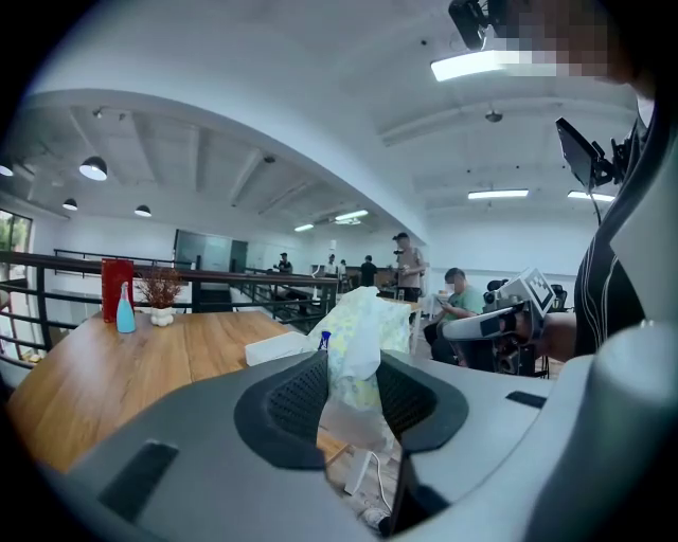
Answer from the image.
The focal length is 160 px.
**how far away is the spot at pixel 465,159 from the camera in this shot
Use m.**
around 2.38m

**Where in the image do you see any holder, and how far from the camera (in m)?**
282,347, 0.49m

